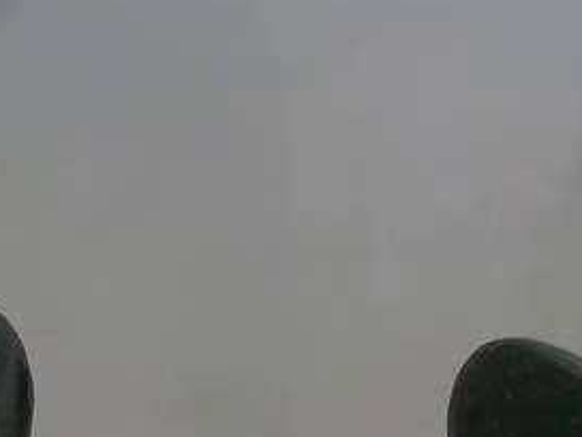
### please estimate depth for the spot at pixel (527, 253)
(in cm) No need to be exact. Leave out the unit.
81

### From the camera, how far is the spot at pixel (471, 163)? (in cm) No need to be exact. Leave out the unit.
77

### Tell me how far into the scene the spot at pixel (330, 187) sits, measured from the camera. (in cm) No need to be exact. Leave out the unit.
75

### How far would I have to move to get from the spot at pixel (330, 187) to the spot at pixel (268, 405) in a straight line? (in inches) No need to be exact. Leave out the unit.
8

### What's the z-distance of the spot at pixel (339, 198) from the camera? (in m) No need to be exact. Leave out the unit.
0.75

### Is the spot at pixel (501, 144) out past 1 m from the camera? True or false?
False.

